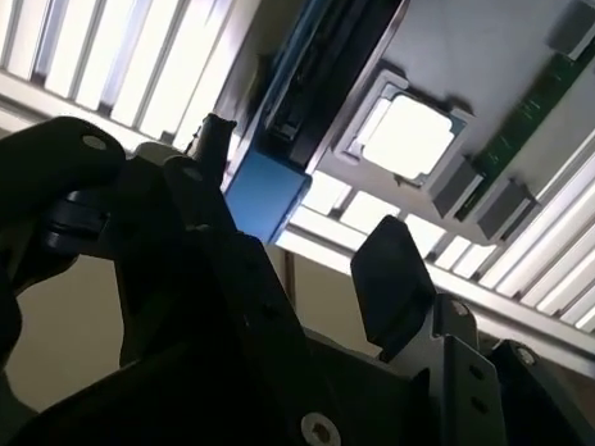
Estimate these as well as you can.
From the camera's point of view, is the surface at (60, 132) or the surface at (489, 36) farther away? The surface at (489, 36), I'd say.
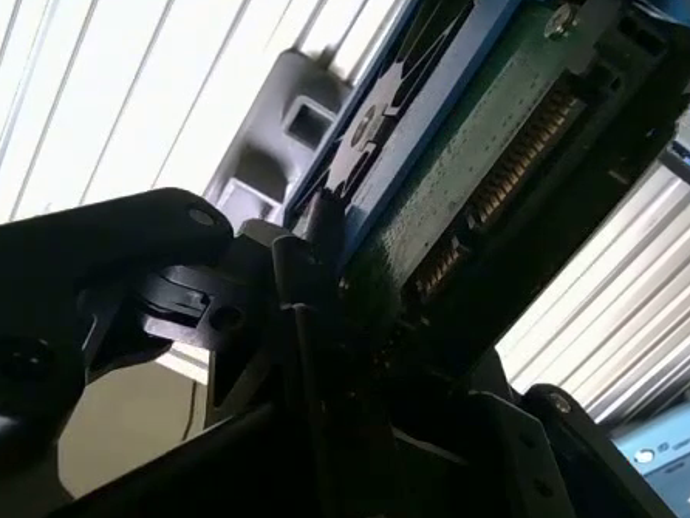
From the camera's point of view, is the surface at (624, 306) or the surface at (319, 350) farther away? The surface at (624, 306), I'd say.
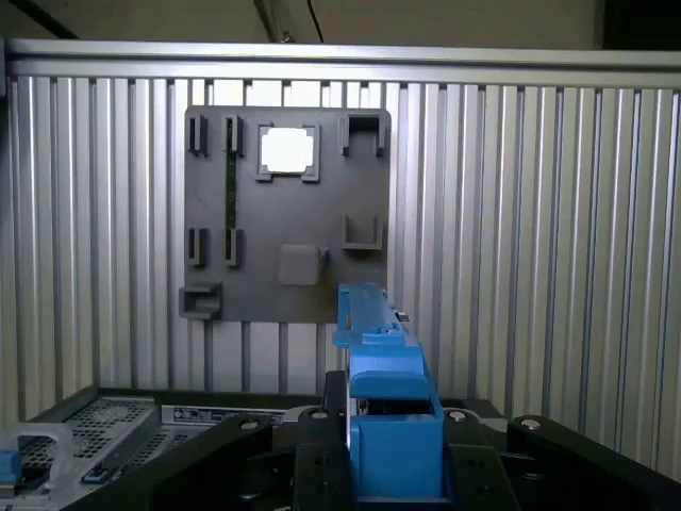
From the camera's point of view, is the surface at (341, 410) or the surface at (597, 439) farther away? The surface at (597, 439), I'd say.
